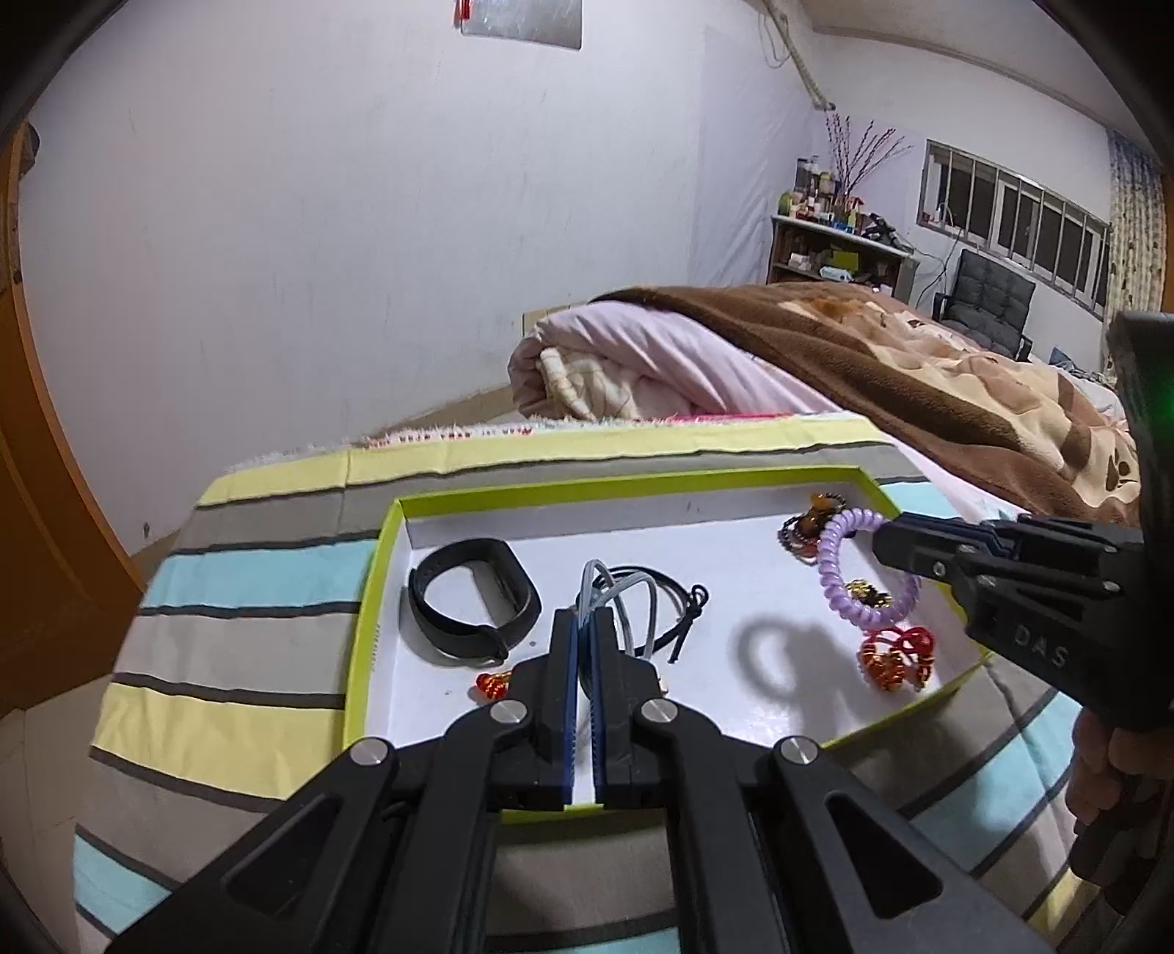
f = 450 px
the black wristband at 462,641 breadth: 5.2 cm
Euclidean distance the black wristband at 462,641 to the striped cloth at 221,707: 12.8 cm
